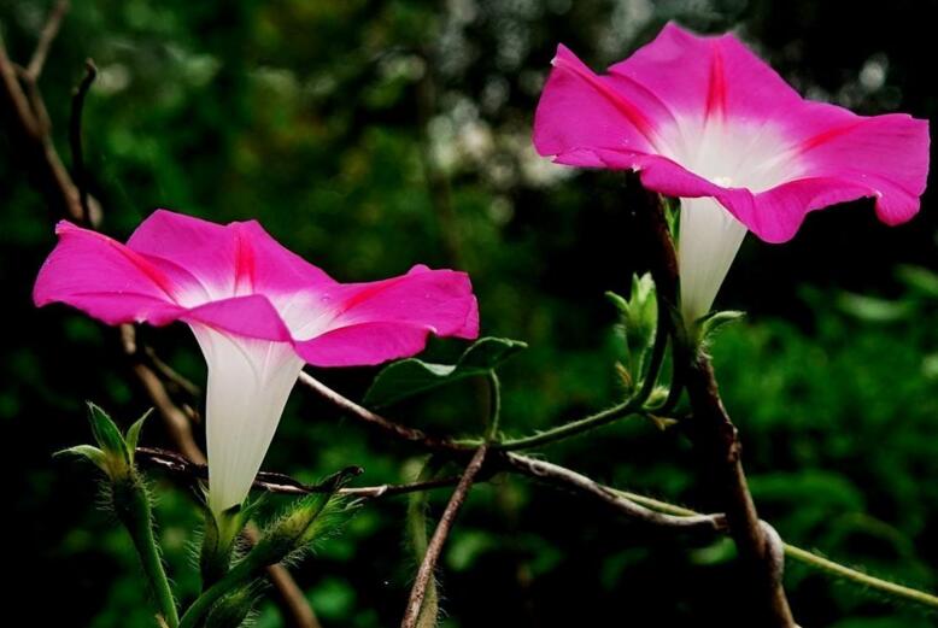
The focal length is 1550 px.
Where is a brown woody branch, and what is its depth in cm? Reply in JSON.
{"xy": [717, 434], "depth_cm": 22.5}
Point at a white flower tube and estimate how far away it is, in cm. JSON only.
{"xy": [242, 409], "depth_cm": 22.3}
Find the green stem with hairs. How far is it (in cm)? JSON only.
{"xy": [145, 540], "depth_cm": 21.3}
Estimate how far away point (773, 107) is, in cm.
23.7
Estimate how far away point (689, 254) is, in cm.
22.6
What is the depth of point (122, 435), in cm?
21.6
